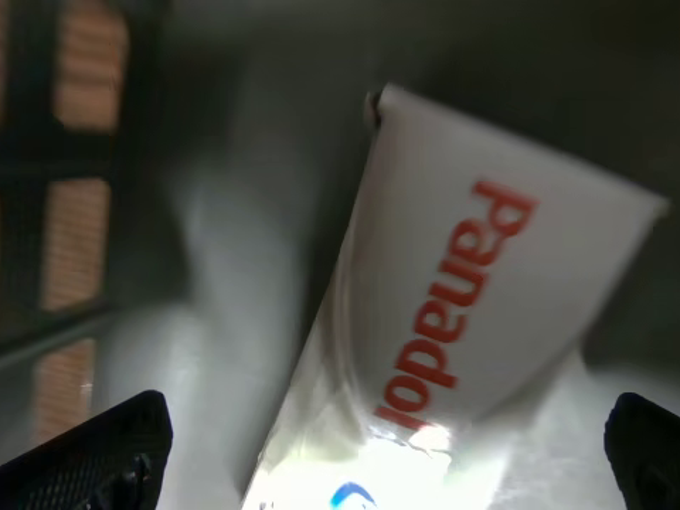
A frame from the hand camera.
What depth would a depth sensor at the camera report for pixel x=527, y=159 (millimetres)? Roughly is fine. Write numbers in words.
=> seventy-one millimetres
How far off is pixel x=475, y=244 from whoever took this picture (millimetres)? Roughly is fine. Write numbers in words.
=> seventy-five millimetres
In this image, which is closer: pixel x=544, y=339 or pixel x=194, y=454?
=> pixel x=544, y=339
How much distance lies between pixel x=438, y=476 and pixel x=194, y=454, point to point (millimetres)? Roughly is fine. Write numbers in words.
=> seventy-nine millimetres
